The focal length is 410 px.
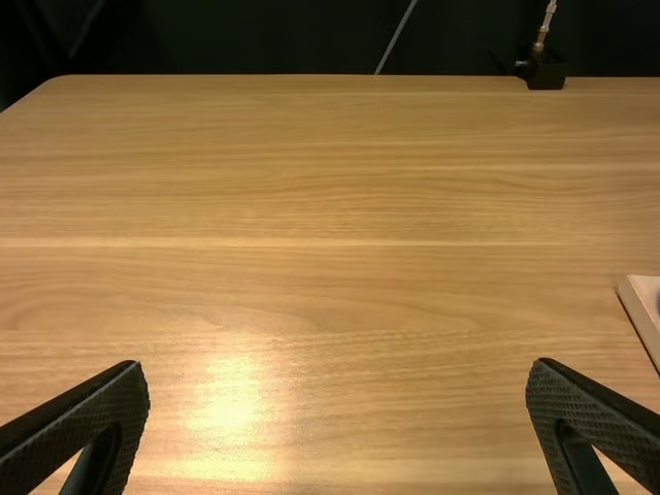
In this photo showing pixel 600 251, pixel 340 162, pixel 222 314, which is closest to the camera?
pixel 222 314

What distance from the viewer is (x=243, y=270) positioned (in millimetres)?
292

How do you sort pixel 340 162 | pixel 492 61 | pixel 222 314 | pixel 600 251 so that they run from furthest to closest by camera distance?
pixel 492 61 → pixel 340 162 → pixel 600 251 → pixel 222 314

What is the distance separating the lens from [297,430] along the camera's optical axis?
0.680 ft

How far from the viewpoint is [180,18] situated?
0.576 metres

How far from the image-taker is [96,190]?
0.365 metres

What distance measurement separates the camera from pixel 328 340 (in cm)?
24.7

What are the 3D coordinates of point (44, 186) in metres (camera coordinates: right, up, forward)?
(-0.267, 0.055, 0.369)

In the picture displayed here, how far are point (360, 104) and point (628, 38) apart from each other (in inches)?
16.46

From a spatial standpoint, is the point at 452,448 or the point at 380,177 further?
the point at 380,177

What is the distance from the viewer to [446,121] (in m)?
0.466

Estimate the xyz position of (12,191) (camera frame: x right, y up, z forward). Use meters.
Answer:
(-0.292, 0.049, 0.363)

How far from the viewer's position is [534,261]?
0.978 ft

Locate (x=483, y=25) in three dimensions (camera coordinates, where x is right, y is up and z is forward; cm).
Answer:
(21.6, 31.8, 57.7)

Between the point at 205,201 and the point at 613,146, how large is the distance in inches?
16.52

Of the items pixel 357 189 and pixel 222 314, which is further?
pixel 357 189

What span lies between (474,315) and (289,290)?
12.4cm

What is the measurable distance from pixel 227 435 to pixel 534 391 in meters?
0.171

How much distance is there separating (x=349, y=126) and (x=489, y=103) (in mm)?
188

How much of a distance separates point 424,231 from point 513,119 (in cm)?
24.4

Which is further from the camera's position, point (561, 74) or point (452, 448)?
point (561, 74)

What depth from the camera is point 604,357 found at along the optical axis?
238mm

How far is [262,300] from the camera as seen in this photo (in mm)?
271
